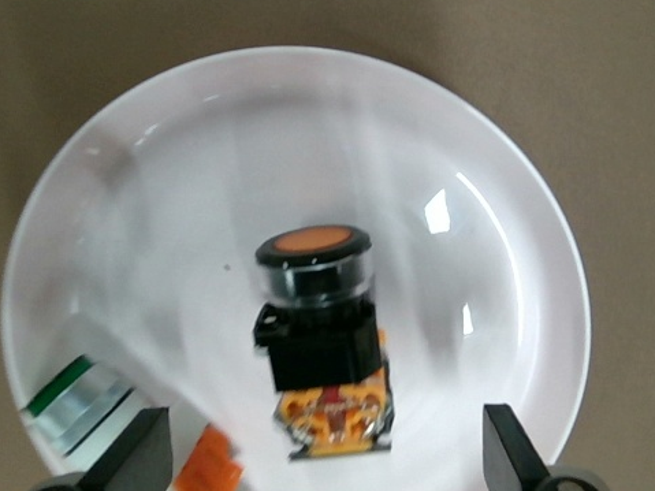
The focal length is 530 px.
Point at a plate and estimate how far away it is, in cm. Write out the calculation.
Location: (238, 148)
Opposite edges: (69, 141), (553, 459)
Span in the image = sqrt((553 - 69)**2 + (459 - 141)**2) = 579 px
Physical span ~ 18.3 cm
Depth = focal length * physical span / span in the image = 530 * 18.3 / 579 = 16.8 cm
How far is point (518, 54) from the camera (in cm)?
16.7
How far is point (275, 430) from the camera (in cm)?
19.0
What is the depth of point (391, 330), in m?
0.18
